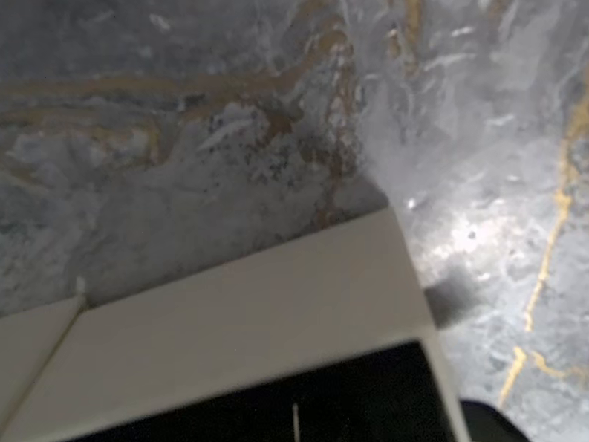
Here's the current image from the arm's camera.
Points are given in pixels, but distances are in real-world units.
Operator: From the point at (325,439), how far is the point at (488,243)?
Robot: Straight line: 4.4 centimeters.
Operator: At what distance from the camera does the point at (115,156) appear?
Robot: Approximately 9.0 centimeters.
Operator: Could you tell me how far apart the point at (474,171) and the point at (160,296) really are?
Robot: It's about 6.3 centimeters.
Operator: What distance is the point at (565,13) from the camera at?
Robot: 7.5 centimeters from the camera.
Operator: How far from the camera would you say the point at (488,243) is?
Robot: Its depth is about 9.3 centimeters.
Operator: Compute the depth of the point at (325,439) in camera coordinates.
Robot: It's roughly 9.0 centimeters from the lens.
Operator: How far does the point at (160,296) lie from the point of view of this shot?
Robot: Looks like 9.8 centimeters.
